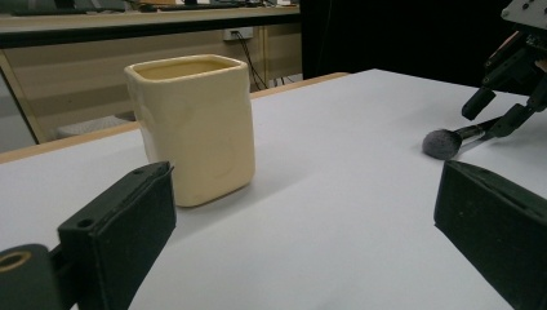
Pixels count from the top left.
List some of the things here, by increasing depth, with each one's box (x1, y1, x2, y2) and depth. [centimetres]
yellow ceramic cup: [125, 54, 255, 207]; 19.9 cm
black makeup brush: [422, 118, 501, 160]; 28.9 cm
white power outlet: [223, 27, 253, 40]; 152.7 cm

